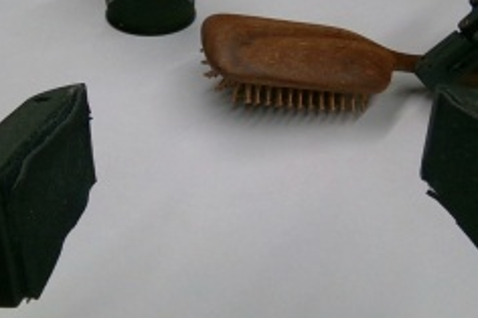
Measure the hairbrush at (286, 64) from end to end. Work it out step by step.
Physical size ~ 12.8 cm
Edge pixels: (203, 53), (390, 79)
Apparent size = sqrt((390 - 203)**2 + (79 - 53)**2) = 189 px
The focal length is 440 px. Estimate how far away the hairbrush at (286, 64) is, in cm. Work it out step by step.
Distance = focal length * physical size / apparent size = 440 * 12.8 / 189 = 29.8 cm
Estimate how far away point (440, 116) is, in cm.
9.7
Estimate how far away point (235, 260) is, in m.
0.218
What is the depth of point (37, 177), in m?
0.078
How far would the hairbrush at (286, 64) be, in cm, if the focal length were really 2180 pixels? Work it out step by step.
Distance = focal length * physical size / apparent size = 2180 * 12.8 / 189 = 147.6 cm
